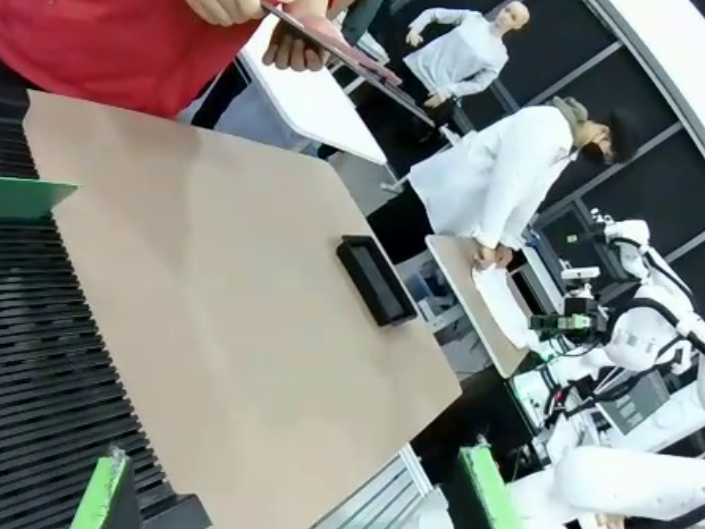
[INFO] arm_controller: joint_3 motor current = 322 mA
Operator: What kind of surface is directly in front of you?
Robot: It is a flat, light brown tabletop.
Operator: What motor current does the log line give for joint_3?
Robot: 322 mA
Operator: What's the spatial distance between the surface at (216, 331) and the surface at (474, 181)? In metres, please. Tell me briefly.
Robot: Around 1.89 m, point to point.
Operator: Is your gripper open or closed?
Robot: It is open.
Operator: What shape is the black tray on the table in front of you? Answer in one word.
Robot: Rectangular
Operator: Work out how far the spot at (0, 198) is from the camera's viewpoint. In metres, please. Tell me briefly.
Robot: Estimated at 0.41 m.
